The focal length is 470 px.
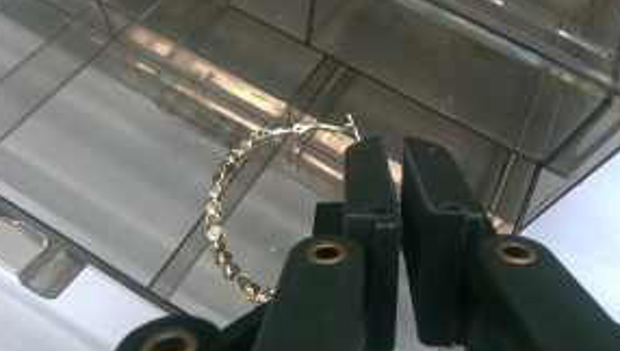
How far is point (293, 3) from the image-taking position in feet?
0.40

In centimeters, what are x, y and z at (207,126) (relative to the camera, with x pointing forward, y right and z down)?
(19.6, -4.2, -2.0)

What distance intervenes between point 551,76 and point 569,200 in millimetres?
123

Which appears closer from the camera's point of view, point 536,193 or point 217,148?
point 536,193

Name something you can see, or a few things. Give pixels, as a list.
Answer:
- hoop earring [233,213]

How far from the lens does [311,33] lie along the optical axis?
12.7cm

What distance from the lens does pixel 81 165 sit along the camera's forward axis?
18.2 cm

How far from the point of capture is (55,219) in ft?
0.56

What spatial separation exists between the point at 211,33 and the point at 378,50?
12.3 centimetres

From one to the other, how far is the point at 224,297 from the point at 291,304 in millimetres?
110

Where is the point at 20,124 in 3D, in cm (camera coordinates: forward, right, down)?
(18.8, -11.1, -2.0)

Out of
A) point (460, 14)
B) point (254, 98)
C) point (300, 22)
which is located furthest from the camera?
point (254, 98)

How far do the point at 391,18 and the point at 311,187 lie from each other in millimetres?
91

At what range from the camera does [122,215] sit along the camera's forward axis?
6.87 inches

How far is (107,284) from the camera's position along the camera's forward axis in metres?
0.16

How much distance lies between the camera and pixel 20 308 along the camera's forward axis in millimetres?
156

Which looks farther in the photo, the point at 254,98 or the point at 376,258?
the point at 254,98

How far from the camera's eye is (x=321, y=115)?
20.6cm
